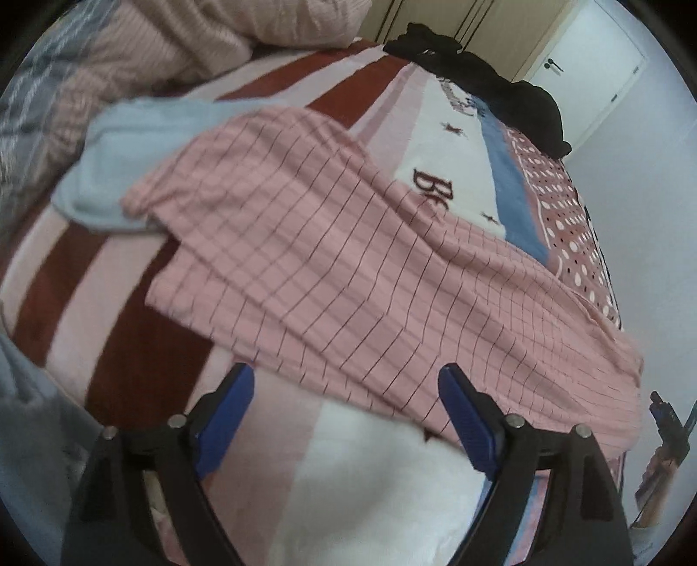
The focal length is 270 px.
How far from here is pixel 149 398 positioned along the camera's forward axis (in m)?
0.119

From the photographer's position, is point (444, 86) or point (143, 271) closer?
point (143, 271)

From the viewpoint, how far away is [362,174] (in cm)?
22.5

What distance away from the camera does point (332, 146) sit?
218 mm

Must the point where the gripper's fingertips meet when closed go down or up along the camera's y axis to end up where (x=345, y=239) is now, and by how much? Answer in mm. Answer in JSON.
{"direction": "up", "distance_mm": 76}

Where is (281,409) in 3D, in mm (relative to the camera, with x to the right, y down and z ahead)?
(-38, 68, 143)

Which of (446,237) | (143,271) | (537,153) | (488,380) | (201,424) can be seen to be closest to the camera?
(201,424)

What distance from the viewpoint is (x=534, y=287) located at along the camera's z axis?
0.790 ft

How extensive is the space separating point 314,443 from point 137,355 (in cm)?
12.4

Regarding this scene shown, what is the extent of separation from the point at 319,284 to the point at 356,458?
0.117 m

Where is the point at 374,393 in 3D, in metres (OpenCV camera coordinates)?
(0.017, 0.063, 0.158)

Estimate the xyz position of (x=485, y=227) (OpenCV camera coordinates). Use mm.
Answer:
(156, -74, 263)

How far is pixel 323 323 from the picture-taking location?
17.2 cm

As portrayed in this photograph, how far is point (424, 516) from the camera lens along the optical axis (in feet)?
0.422

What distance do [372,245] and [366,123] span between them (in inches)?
8.33

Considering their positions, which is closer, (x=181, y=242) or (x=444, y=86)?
(x=181, y=242)

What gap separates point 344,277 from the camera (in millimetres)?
189

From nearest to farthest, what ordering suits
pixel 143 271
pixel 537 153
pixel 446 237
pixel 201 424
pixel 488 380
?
1. pixel 201 424
2. pixel 143 271
3. pixel 488 380
4. pixel 446 237
5. pixel 537 153

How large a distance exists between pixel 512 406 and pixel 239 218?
256 millimetres

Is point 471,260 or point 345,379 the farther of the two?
point 471,260

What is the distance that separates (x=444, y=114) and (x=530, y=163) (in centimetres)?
24.4

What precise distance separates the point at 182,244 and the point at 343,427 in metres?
0.161

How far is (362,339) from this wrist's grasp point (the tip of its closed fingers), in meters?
0.044

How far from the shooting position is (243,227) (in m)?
0.173

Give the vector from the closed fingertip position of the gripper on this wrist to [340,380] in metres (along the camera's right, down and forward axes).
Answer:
(-0.004, 0.019, 0.028)

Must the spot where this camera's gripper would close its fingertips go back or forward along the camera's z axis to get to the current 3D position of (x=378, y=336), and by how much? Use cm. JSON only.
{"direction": "forward", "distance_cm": 4.6}

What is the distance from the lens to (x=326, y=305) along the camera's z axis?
17.8cm
